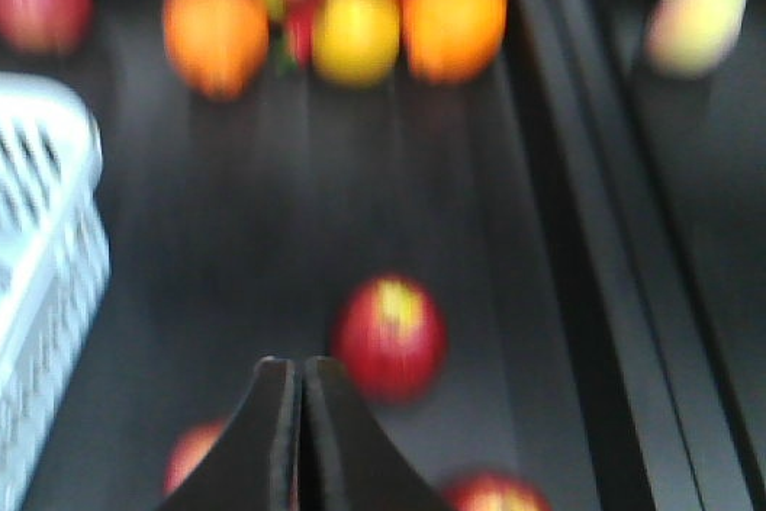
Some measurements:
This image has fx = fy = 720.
| the apple at <390, 334> lateral side relative to the gripper | Right. |
| the apple at <390, 334> forward distance from tips along the approach axis | 11.4 in. |
